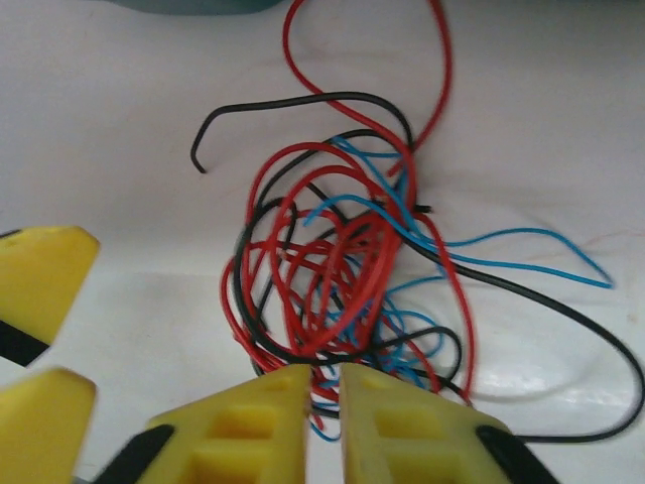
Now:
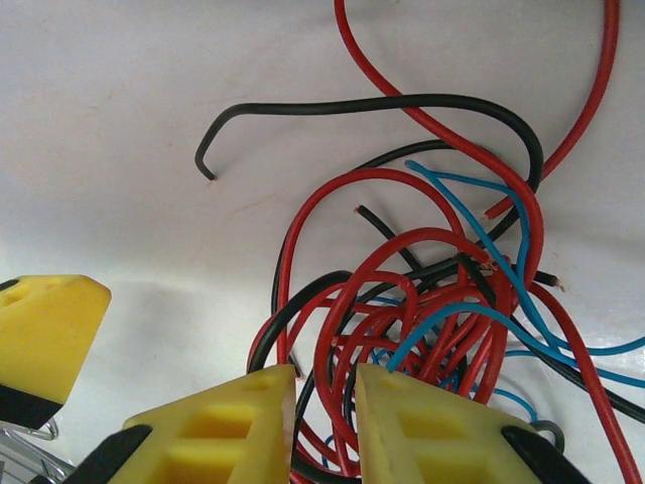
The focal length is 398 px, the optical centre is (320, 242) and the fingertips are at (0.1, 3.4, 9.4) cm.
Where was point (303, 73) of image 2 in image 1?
[266, 91]
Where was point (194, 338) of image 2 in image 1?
[183, 315]
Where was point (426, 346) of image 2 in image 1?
[353, 275]
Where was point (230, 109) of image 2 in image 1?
[216, 110]
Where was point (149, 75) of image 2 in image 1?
[157, 100]
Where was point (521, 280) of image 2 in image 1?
[405, 206]
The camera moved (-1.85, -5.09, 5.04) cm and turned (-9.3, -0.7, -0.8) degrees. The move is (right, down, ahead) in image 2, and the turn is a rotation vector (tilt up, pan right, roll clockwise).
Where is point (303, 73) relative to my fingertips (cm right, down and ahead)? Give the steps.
In image 1: (266, 91)
Lens distortion: small
Corrected for the turn = (266, 91) rotated by (9.3, 0.7, 0.8) degrees = (270, 11)
Parallax in y = 11 − 73 = -62 px
Pixels from centre = 11 − 242 = -231 px
Depth = (focal length × move down − pixels from centre × move ahead) ÷ parallax = (398 × (-5.09) − (-231) × 5.04) ÷ (-62) = (-2025.82 − (-1164.24)) ÷ (-62) = -861.58 ÷ (-62) = 13.9 cm
Right of the camera = (x − centre x) × depth ÷ focal length = (303 − 320) × 13.9 ÷ 398 = -0.6 cm
Down from the camera = (y − centre y) × depth ÷ focal length = (73 − 242) × 13.9 ÷ 398 = -5.9 cm
From the fingertips = (right, down, depth) − fingertips = (-0.6, -5.9, 13.9) − (0.1, 3.4, 9.4) = (-0.7, -9.3, 4.5) cm
If I closed now, would that point be between the fingertips? no
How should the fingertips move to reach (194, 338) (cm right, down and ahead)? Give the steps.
In image 1: (183, 315)
Lens distortion: small
Corrected for the turn = (183, 315) rotated by (9.3, 0.7, 0.8) degrees = (190, 248)
Parallax in y = 248 − 338 = -90 px
Pixels from centre = 248 − 242 = 6 px
Depth = (focal length × move down − pixels from centre × move ahead) ÷ parallax = (398 × (-5.09) − 6 × 5.04) ÷ (-90) = (-2025.82 − 30.24) ÷ (-90) = -2056.06 ÷ (-90) = 22.8 cm
Right of the camera = (x − centre x) × depth ÷ focal length = (194 − 320) × 22.8 ÷ 398 = -7.2 cm
Down from the camera = (y − centre y) × depth ÷ focal length = (338 − 242) × 22.8 ÷ 398 = 5.5 cm
From the fingertips = (right, down, depth) − fingertips = (-7.2, 5.5, 22.8) − (0.1, 3.4, 9.4) = (-7.3, 2.1, 13.4) cm
If I closed now, would that point be between the fingertips? no
